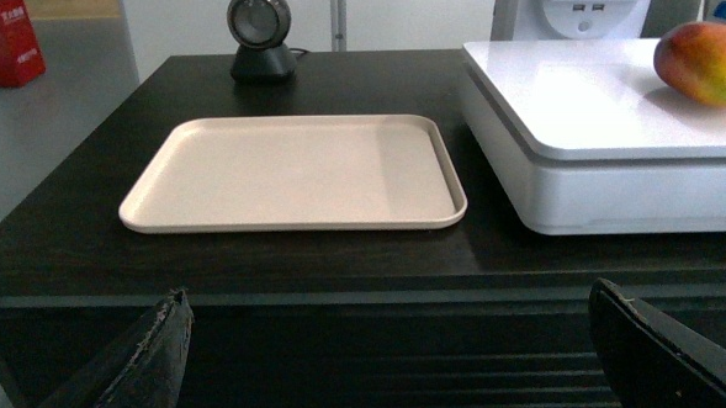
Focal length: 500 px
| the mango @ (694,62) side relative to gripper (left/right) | right |
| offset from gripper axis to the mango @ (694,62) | right by 27 cm, then down by 4 cm |
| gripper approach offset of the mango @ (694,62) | 31 cm |
